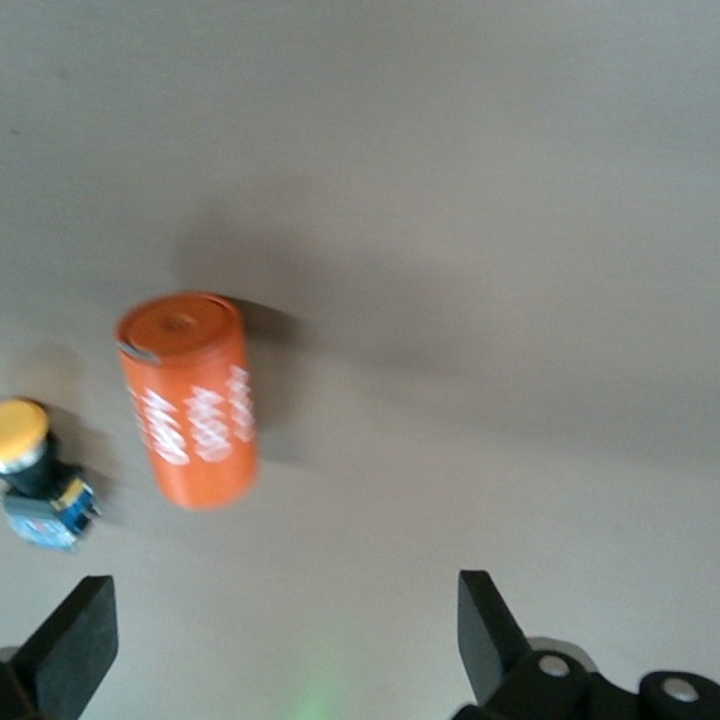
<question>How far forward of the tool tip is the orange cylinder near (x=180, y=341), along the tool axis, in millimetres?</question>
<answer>About 47 mm.</answer>
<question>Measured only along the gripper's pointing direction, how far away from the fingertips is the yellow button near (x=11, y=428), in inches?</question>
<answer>About 4.7 in.</answer>
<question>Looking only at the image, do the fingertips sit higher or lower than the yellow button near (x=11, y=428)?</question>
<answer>Lower.</answer>
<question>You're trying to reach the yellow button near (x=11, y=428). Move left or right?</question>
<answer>Left.</answer>
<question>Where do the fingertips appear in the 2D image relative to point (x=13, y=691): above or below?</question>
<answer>Above.</answer>
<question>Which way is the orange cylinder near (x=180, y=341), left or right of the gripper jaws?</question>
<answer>Left.</answer>
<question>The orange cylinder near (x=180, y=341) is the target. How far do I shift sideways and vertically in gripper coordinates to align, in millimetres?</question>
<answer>Left by 41 mm, then up by 67 mm.</answer>
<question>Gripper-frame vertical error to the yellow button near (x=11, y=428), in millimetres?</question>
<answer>Up by 22 mm.</answer>
